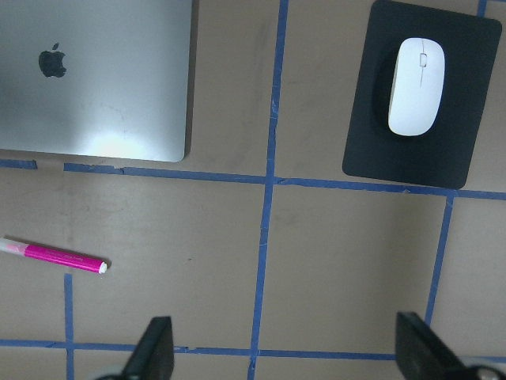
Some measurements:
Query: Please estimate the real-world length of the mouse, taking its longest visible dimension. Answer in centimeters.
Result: It comes to about 11.2 cm.
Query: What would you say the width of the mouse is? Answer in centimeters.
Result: Roughly 6.1 cm.
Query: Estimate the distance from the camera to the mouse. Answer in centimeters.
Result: Somewhere near 42.4 cm.
